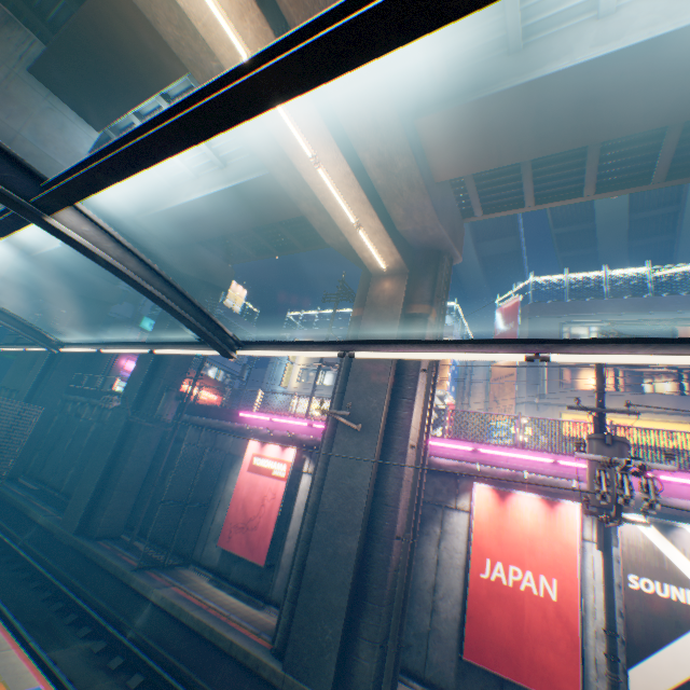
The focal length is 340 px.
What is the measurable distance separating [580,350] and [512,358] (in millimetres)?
621

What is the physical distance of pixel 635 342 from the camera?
10.7 ft

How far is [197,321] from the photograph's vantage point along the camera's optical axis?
17.5 feet

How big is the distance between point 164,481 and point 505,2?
22.3 metres

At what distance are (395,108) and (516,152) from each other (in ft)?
12.0

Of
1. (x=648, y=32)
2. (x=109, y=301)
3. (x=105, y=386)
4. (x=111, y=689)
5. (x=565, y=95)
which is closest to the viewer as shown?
(x=648, y=32)

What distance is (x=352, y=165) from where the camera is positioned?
9.25 meters

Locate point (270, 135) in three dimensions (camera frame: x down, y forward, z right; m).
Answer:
(-5.78, 9.52, -2.07)

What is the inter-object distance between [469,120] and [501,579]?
39.8 feet

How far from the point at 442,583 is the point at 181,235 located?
697 inches

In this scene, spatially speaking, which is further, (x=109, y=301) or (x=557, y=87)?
(x=109, y=301)

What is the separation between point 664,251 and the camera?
105 ft

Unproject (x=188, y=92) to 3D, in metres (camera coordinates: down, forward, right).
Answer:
(-8.37, 11.42, -5.19)

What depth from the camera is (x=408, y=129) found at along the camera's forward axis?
878 centimetres

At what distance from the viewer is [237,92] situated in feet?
6.57

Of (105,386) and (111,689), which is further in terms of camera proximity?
(105,386)

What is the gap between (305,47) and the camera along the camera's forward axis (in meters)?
1.72

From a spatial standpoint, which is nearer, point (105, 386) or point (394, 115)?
point (394, 115)

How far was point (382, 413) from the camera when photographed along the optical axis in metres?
10.8

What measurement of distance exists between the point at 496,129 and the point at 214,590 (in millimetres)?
17797

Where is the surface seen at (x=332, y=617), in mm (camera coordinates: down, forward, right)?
(7132, 9039, -325)

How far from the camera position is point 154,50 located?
8.93m

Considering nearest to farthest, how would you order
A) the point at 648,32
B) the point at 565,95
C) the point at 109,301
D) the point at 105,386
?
the point at 648,32
the point at 565,95
the point at 109,301
the point at 105,386
